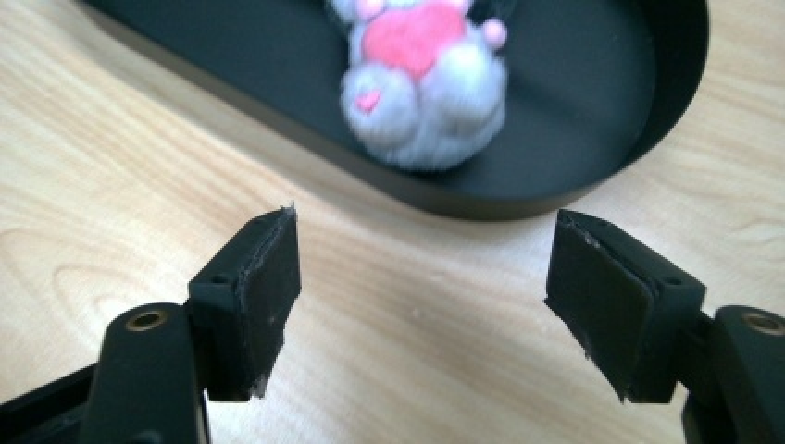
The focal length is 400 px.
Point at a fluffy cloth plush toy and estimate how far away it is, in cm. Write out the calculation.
Pixel: (423, 86)
Edges: (343, 85), (504, 85)
Apparent size = 504 - 343 = 161 px
Physical size ~ 4.8 cm
Distance from the camera = focal length * physical size / apparent size = 400 * 4.8 / 161 = 11.9 cm
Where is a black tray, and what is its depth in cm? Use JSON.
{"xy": [606, 56], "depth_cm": 17.2}
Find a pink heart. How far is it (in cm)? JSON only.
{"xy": [408, 37], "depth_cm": 11.8}
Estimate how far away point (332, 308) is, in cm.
14.9
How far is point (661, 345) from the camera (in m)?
0.070
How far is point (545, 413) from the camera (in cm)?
13.9
